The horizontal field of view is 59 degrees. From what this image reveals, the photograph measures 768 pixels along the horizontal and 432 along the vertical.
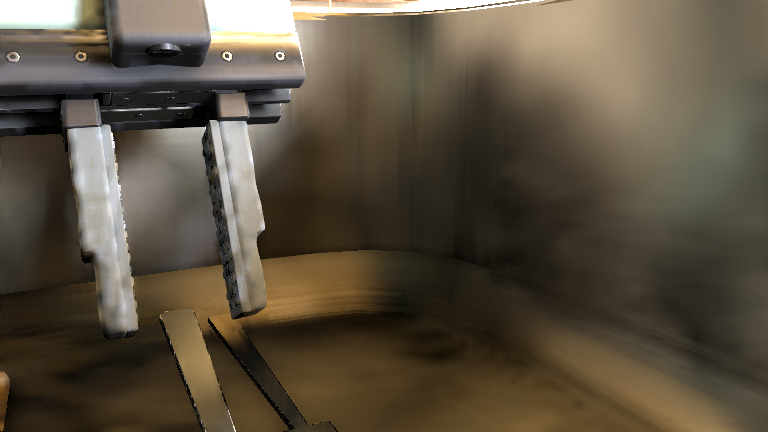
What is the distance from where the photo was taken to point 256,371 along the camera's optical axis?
29.4 cm

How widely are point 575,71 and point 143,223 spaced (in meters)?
0.24

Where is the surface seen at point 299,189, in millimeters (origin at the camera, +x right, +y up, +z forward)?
(-50, 16, 405)

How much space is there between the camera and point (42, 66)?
22.8 cm

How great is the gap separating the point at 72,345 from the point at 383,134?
0.20m

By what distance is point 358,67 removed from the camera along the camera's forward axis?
15.88 inches

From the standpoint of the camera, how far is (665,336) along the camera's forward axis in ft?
0.89

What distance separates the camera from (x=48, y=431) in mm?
253

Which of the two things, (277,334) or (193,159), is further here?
(193,159)

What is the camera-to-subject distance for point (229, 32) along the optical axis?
0.850 feet

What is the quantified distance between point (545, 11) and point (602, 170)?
0.08m

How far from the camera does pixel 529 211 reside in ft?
1.13

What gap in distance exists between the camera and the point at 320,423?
24.9 centimetres

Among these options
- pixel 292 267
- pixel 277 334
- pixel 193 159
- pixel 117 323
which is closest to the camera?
pixel 117 323

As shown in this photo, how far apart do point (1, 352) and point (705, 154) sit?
32.0 cm

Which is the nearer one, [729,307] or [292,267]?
[729,307]

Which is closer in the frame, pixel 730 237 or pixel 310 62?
pixel 730 237

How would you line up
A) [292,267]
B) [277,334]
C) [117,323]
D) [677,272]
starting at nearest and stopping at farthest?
1. [117,323]
2. [677,272]
3. [277,334]
4. [292,267]

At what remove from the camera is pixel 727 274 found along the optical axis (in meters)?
0.24

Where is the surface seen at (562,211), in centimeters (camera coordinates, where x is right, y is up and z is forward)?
(8.5, 0.2, 32.3)

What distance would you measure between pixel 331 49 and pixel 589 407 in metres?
0.24

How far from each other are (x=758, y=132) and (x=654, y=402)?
4.10 inches

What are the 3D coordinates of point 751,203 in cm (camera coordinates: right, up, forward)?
(12.7, 0.4, 23.5)
